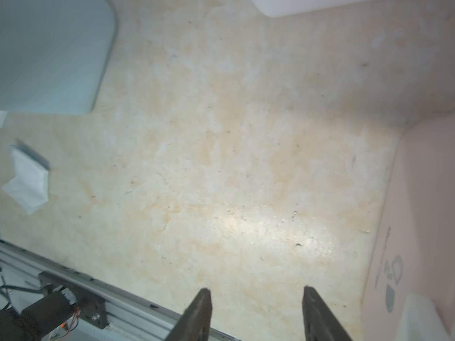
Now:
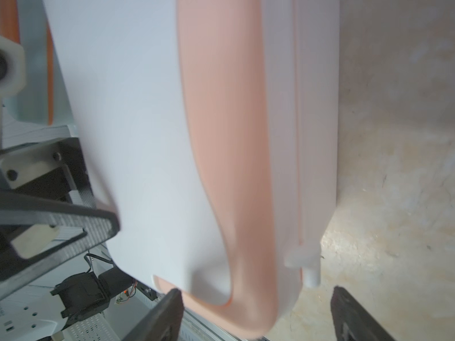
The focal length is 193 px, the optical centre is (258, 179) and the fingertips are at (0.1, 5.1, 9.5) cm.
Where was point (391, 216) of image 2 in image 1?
[361, 195]
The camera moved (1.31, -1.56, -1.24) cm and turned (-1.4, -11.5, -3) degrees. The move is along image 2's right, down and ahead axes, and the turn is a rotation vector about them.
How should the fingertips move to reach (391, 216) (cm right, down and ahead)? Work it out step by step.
In image 1: (361, 195)
Lens distortion: small
Corrected for the turn = (361, 195) rotated by (1.4, 11.5, 3) degrees = (416, 199)
Disparity in x = 416 - 391 = 25 px
Pixels from centre = 416 - 258 = 158 px
Depth = (focal length * move right - pixels from centre * move ahead) / disparity = (193 * 1.31 - 158 * (-1.24)) / 25 = (252.83 - (-195.92)) / 25 = 448.75 / 25 = 17.9 cm
Right of the camera ~ 12.3 cm
Down from the camera ~ 3.2 cm
Offset = (right, down, depth) - fingertips = (12.3, 3.2, 17.9) - (0.1, 5.1, 9.5) = (12.2, -1.9, 8.4) cm
Is that point where the fingertips would close? no
